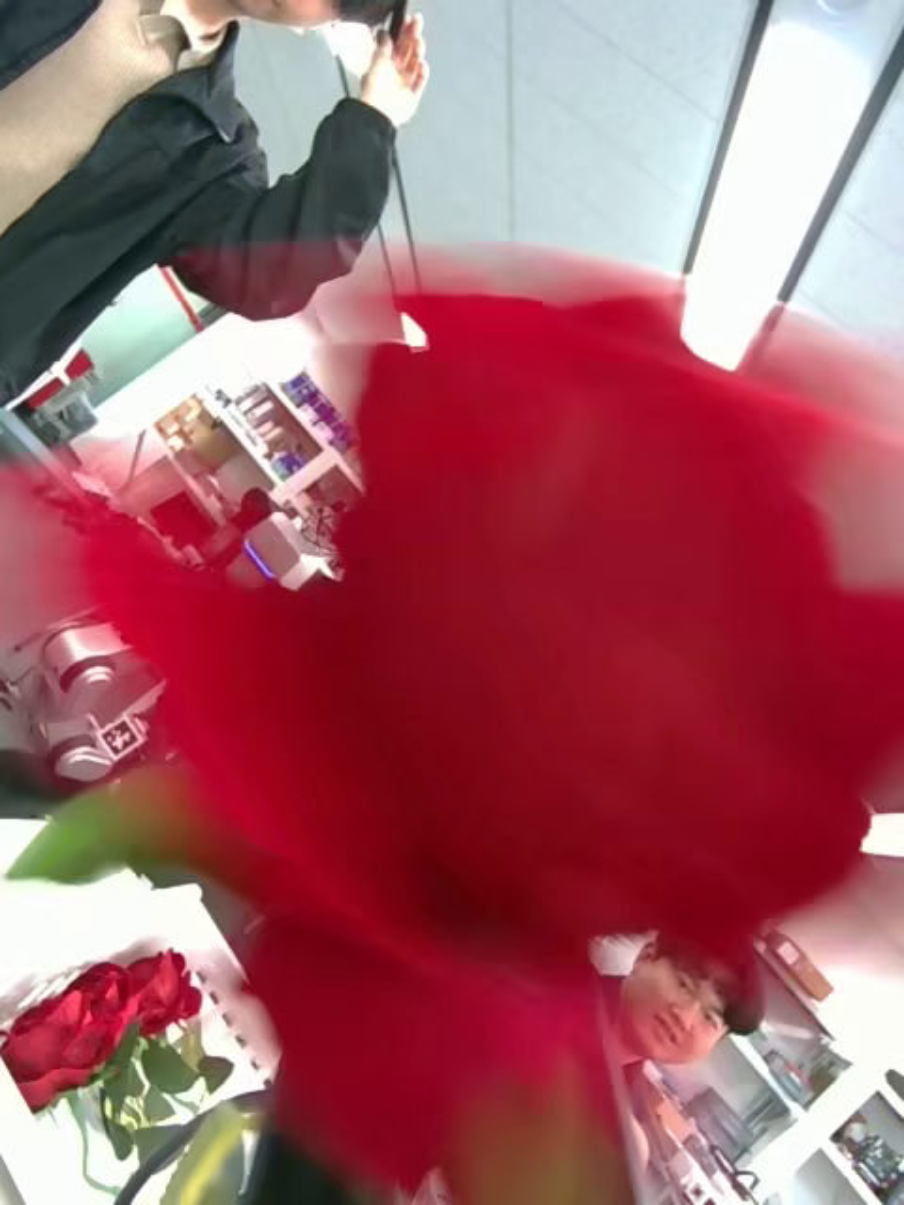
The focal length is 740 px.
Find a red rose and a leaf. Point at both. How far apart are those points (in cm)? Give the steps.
Red rose: pixel (161, 993), depth ≈ 69.0 cm
Leaf: pixel (161, 1064), depth ≈ 66.6 cm
Offset in the image plane ≈ 5.4 cm
Depth offset = 69.0 − 66.6 = 2.4 cm
Distance = √(offset in the image plane² + depth offset²) = √(5.4² + 2.4²) = 5.9 cm
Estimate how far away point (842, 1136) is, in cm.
424.3
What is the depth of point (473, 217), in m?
2.992
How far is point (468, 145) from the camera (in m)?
2.639
